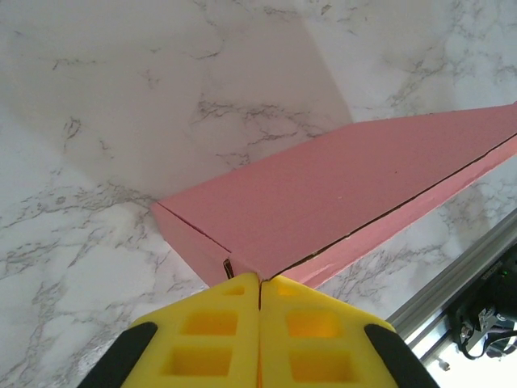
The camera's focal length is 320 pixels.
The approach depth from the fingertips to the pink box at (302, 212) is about 38 millimeters.
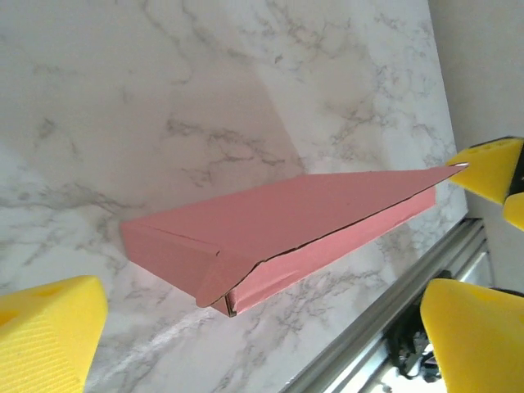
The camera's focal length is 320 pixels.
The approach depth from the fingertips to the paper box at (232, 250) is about 31 millimeters.
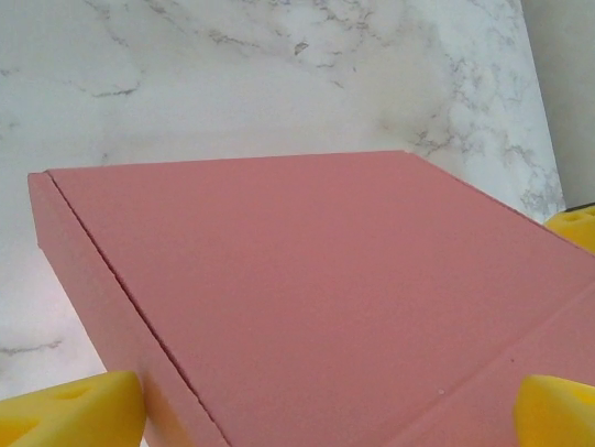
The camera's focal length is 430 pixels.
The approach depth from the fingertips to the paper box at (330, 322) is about 18 millimeters.
